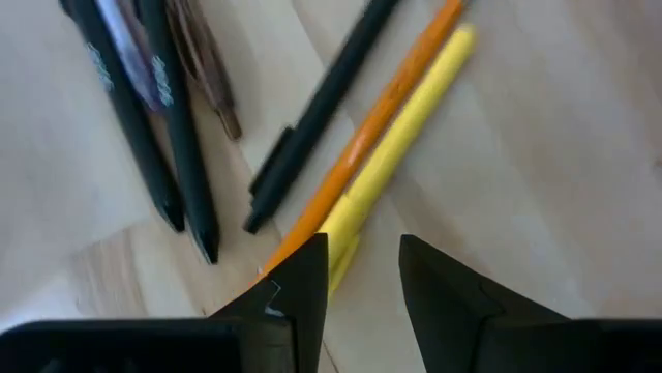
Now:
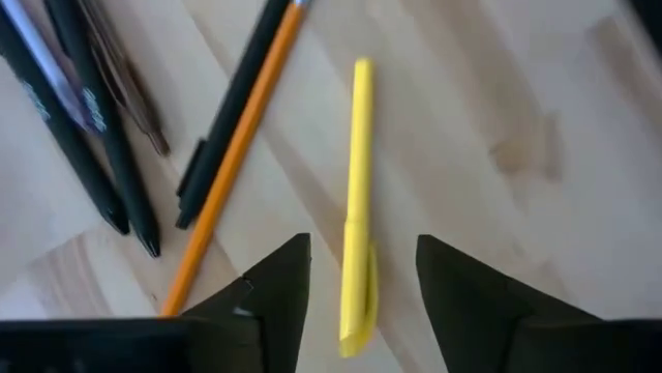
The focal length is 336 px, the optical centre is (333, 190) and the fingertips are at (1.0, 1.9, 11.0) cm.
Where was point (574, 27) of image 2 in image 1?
out of view
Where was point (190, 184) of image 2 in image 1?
[268, 178]
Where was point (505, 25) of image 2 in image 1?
out of view
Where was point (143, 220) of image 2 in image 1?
[201, 216]
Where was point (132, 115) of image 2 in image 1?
[204, 89]
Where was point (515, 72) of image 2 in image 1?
out of view
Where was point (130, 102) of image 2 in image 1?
[203, 72]
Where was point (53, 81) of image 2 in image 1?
[120, 46]
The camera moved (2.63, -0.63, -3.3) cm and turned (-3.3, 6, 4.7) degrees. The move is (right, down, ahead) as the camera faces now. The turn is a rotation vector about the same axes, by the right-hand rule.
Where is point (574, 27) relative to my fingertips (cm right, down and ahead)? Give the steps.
Same point in image 1: out of view, so can't triangulate
Depth by eye ≈ 16.3 cm
Right of the camera ≈ 11.9 cm
Down from the camera ≈ -8.0 cm
Offset = (right, down, depth) - fingertips = (11.9, -8.0, 16.3) - (1.0, 1.9, 11.0) = (10.9, -9.9, 5.3) cm
Would the fingertips close on that exact spot? no
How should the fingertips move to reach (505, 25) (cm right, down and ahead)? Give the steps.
Same point in image 1: out of view, so can't triangulate
Depth by eye ≈ 16.2 cm
Right of the camera = (x - centre x) · depth / focal length = (505 - 333) · 16.2 / 336 = 8.3 cm
Down from the camera = (y - centre y) · depth / focal length = (25 - 190) · 16.2 / 336 = -8.0 cm
Offset = (right, down, depth) - fingertips = (8.3, -8.0, 16.2) - (1.0, 1.9, 11.0) = (7.3, -9.9, 5.2) cm
Would the fingertips close on that exact spot? no
